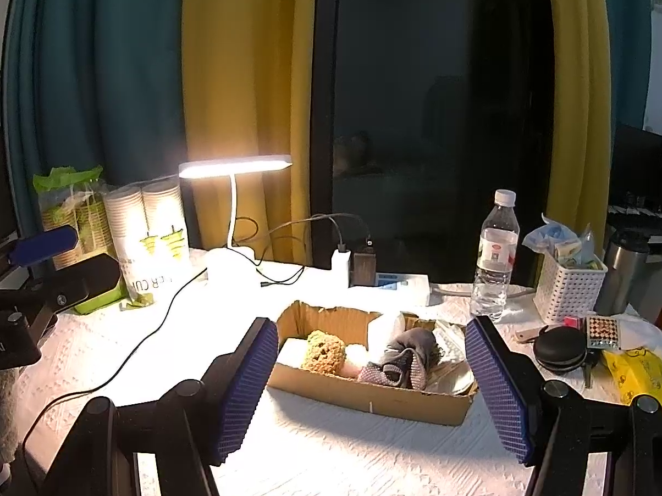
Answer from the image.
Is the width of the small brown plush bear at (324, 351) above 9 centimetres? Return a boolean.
False
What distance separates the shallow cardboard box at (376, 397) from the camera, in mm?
346 millimetres
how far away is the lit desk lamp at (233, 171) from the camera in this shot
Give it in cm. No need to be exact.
43 centimetres
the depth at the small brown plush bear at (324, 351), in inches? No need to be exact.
15 inches
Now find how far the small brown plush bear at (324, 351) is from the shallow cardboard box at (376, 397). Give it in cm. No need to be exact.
9 centimetres
